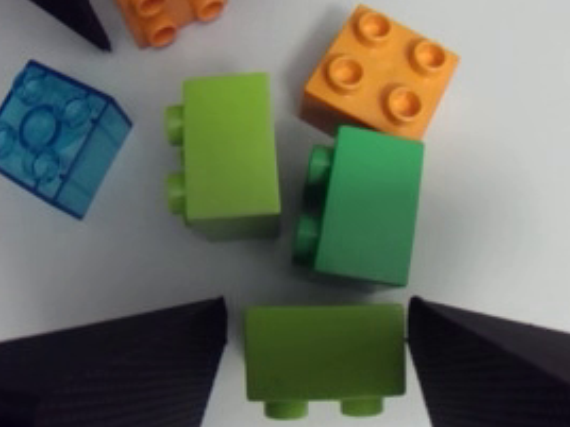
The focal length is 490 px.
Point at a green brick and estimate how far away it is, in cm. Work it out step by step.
Pixel: (326, 355)
Endpoints: (247, 363), (405, 360)
Size in the image = sqrt((405 - 247)^2 + (363 - 360)^2) = 158 px
Physical size: about 3.1 cm
Distance from the camera = focal length * physical size / size in the image = 490 * 3.1 / 158 = 9.6 cm
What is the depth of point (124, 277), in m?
0.119
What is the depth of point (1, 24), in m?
0.134
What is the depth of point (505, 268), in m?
0.129
